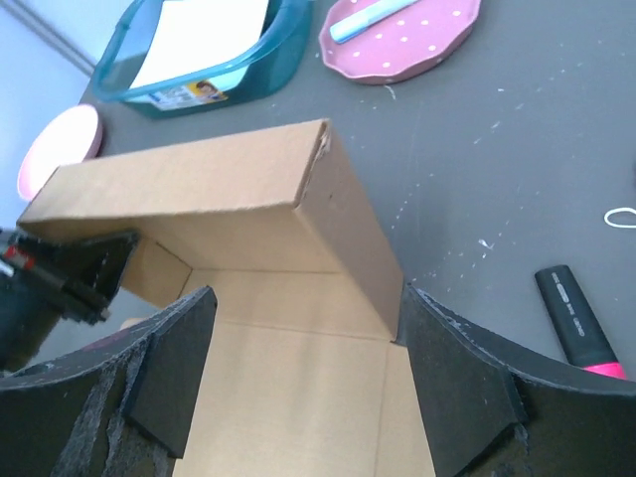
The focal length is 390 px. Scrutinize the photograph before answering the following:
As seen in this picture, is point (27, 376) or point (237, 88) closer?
point (27, 376)

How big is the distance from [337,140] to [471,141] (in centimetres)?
20.6

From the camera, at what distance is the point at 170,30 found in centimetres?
62.4

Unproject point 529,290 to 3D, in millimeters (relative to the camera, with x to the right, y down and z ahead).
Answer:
(163, 38, 298)

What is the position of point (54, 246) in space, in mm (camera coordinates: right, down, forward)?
(-215, 4, 314)

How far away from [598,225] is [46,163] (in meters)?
0.838

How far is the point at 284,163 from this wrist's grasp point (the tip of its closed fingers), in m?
0.086

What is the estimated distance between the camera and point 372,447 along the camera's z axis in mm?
302

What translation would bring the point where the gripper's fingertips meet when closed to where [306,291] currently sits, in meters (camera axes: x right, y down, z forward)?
(-0.007, 0.028, 0.232)

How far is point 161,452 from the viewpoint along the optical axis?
98 mm

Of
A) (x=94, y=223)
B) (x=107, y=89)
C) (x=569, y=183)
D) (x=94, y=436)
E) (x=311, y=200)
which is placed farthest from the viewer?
(x=107, y=89)

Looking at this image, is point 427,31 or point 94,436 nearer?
point 94,436

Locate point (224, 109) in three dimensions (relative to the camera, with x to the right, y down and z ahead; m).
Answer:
(-0.135, -0.191, 0.560)

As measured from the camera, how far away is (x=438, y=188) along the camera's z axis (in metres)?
0.366

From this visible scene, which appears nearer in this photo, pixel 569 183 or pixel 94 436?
pixel 94 436

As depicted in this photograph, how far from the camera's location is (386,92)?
1.448 feet

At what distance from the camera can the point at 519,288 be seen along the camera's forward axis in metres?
0.302

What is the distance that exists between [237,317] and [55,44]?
2.479ft

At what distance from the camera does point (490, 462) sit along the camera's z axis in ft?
0.255

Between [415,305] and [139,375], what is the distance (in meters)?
0.086

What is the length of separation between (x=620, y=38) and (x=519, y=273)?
0.240 meters

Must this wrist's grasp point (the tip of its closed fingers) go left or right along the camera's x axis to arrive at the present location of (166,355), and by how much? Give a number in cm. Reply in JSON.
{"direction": "left", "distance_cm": 3.6}

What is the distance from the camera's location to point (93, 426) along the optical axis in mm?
67

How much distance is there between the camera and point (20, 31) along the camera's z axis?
0.737 metres

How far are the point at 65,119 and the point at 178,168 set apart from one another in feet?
2.077

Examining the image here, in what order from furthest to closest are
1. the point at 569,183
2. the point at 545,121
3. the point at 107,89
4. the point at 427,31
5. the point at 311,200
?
1. the point at 107,89
2. the point at 427,31
3. the point at 545,121
4. the point at 569,183
5. the point at 311,200

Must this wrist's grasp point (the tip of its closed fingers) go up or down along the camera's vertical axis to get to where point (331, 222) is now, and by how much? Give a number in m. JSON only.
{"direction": "up", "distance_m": 0.031}
